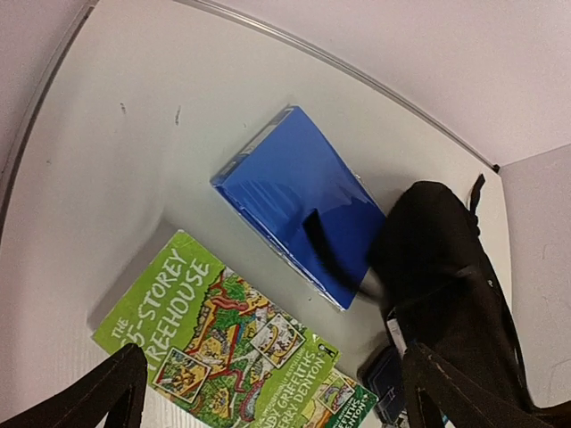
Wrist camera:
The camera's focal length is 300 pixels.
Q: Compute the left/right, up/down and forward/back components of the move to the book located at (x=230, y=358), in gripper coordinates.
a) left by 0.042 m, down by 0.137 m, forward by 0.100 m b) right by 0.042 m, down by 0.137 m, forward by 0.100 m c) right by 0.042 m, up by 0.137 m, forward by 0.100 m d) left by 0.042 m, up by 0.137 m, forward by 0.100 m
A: a) left by 0.042 m, down by 0.137 m, forward by 0.100 m
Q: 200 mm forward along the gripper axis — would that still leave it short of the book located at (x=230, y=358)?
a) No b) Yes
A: a) No
